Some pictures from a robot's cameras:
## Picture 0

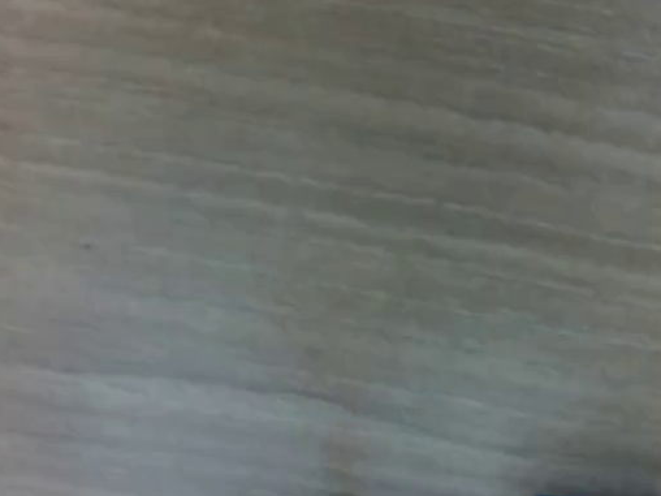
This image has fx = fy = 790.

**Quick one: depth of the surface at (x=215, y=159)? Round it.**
0.14 meters

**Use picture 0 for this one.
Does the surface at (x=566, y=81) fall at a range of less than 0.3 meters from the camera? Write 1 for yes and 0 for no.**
1

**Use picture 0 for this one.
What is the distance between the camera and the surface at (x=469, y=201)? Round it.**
0.14 meters

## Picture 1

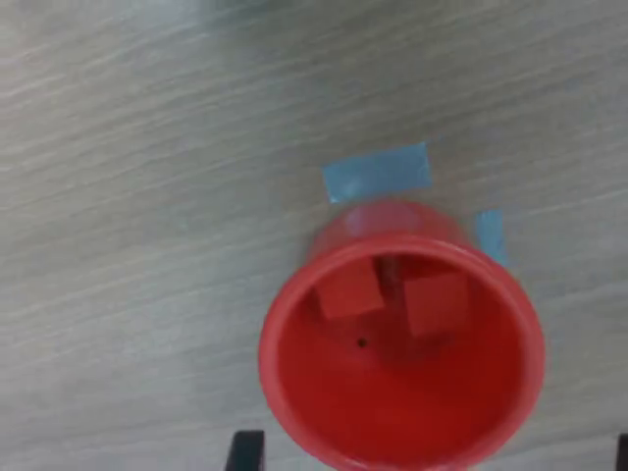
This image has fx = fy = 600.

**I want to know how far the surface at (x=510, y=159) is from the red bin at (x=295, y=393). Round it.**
0.13 meters

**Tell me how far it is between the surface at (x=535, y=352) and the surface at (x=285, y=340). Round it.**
0.08 meters

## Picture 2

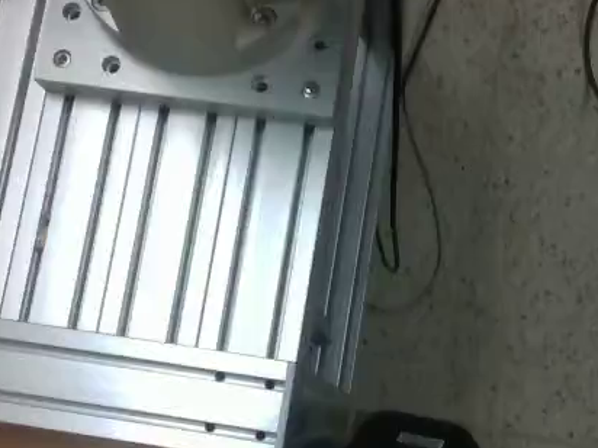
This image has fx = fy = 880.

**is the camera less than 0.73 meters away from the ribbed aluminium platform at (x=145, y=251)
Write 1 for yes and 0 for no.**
1

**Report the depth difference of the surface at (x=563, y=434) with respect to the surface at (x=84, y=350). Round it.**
0.70 meters

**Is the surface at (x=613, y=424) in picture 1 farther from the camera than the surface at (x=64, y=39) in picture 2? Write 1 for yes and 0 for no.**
0

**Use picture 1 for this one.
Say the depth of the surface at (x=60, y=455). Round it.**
0.32 meters

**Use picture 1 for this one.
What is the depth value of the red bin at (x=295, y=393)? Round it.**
0.22 meters

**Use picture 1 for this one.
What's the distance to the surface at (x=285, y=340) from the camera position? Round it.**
0.21 meters

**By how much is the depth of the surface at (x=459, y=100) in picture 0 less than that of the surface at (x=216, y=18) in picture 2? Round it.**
0.34 meters

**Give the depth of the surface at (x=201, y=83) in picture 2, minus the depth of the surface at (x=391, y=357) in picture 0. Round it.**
0.37 meters

